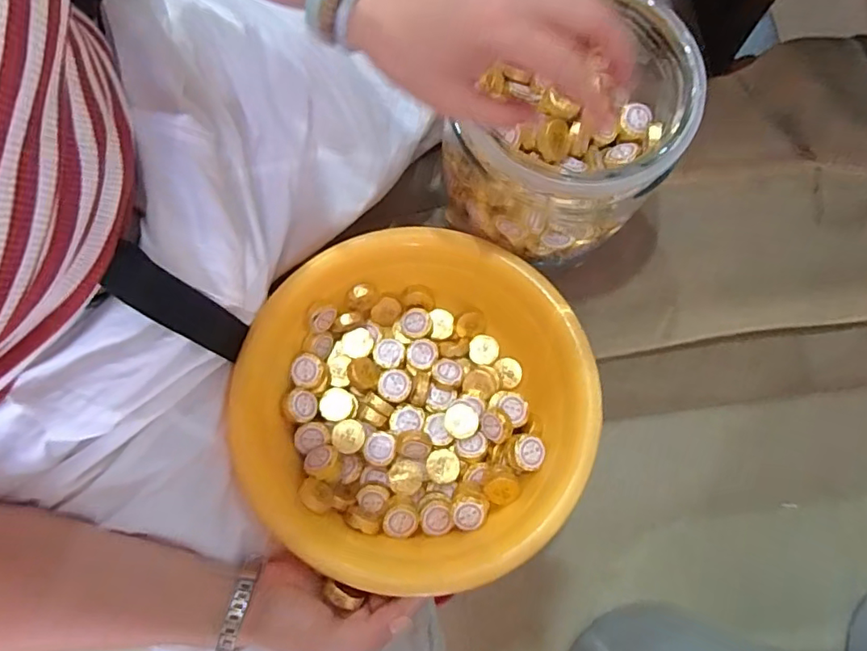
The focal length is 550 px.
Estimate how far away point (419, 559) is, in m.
0.418
